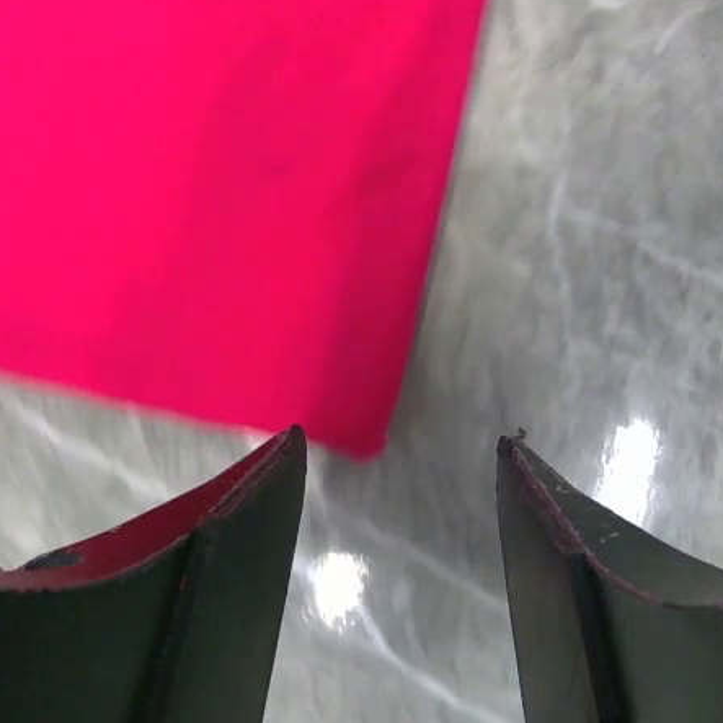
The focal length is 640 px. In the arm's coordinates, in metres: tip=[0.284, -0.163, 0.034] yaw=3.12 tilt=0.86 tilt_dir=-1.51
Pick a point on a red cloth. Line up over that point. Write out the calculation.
Red cloth: pixel (175, 181)
Spot straight below the gripper: (413, 436)
Gap right in the image ≈ -0.061 m
Gap up in the image ≈ 0.067 m
Image right, in the arm's axes = (cos(yaw), sin(yaw)) = (cos(3.12), sin(3.12)) = (-1.000, 0.022)
Image up, in the arm's axes = (-sin(yaw), cos(yaw)) = (-0.022, -1.000)
Move = gap right × image right + gap up × image up = -0.061 × (-1.000, 0.022) + 0.067 × (-0.022, -1.000) = (0.060, -0.068) m
New position = tip + move = (0.284, -0.163) + (0.060, -0.068) = (0.344, -0.231) m
Length of the move = √(0.060² + (-0.068)²) = 0.091 m
Lined up already (within 0.02 m)? 0.091 ≥ 0.02, so no
